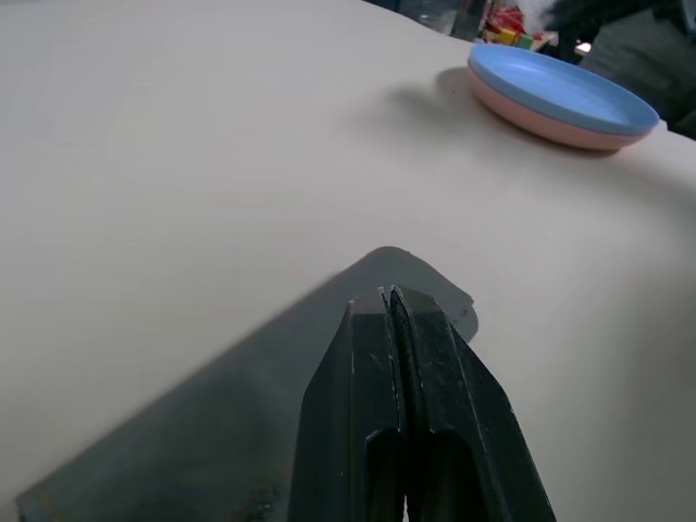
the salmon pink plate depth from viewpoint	13.6 inches
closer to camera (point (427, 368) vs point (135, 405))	point (427, 368)
